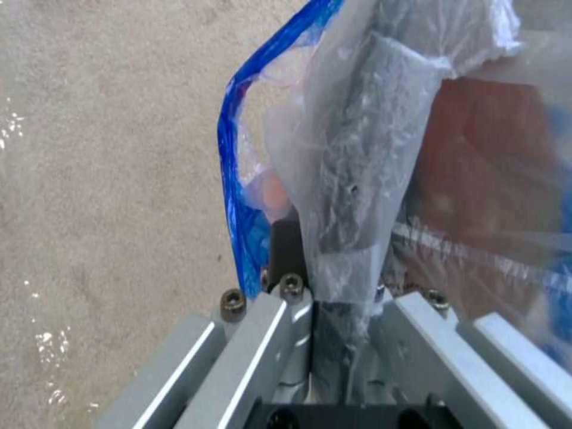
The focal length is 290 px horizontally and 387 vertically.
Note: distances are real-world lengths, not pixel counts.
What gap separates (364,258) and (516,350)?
4.0cm

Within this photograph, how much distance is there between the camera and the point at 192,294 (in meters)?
0.451

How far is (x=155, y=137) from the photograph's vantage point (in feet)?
1.454

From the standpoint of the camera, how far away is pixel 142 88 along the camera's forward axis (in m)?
0.440

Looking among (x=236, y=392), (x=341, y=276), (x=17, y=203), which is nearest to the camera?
(x=236, y=392)

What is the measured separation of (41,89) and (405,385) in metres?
0.520

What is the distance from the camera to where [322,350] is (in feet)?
0.322

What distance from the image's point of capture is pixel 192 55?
46.2 cm

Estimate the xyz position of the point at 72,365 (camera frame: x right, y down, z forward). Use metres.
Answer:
(-0.298, 0.163, 0.403)

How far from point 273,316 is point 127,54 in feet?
1.538

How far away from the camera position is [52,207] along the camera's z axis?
40.1 cm

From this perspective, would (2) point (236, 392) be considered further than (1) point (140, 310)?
No

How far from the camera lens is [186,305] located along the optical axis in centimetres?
44.8

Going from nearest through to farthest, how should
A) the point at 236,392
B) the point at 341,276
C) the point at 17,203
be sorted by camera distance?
the point at 236,392
the point at 341,276
the point at 17,203

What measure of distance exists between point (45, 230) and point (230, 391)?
46.4 cm

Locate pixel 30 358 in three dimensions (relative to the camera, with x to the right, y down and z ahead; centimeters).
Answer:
(-34.5, 15.0, 38.9)

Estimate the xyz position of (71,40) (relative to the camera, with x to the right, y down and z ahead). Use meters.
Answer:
(-0.308, -0.185, 0.414)

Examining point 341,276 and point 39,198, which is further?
point 39,198

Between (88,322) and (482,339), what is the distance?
0.481 metres

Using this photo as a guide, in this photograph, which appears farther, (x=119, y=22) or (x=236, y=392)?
(x=119, y=22)

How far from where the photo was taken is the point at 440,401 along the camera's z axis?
68 mm

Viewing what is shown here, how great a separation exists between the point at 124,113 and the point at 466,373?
19.01 inches

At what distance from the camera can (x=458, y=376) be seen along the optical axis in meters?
0.063
